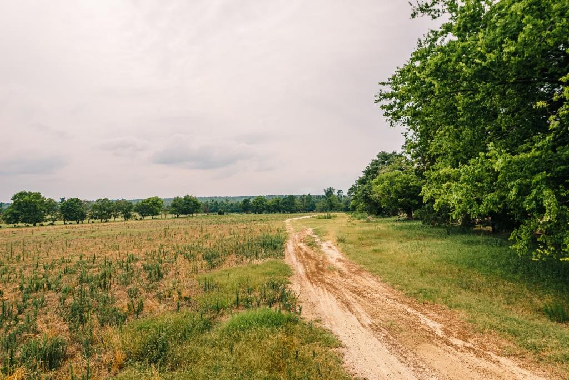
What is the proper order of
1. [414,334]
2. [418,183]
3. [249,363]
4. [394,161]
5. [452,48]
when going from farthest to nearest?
[394,161] > [418,183] > [452,48] > [414,334] > [249,363]

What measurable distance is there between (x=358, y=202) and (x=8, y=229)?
311ft

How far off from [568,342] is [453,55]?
10.6 meters

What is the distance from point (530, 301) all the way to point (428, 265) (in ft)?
17.4

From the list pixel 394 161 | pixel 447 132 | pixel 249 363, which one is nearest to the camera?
pixel 249 363

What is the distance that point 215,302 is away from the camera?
983cm

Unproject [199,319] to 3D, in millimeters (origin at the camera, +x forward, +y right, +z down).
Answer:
(8312, -2947, 4455)

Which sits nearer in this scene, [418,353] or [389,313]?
[418,353]

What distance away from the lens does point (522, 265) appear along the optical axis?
41.3ft

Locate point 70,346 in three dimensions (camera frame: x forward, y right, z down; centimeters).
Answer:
(711, -633, 461)

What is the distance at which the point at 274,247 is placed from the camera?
74.0 ft

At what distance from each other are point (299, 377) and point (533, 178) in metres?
9.96

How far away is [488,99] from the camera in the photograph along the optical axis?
11289 millimetres

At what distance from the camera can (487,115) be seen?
1219 cm

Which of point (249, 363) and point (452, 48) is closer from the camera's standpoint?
point (249, 363)

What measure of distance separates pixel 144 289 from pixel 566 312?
16973 mm

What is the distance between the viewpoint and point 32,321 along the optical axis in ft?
28.2

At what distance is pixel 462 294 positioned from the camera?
1011 cm

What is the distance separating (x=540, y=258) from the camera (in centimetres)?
1386

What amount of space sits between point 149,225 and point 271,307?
224 feet

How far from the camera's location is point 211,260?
1792cm

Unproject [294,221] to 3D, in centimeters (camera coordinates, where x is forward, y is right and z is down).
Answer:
(6353, 271, 822)

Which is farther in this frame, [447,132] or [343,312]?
[447,132]
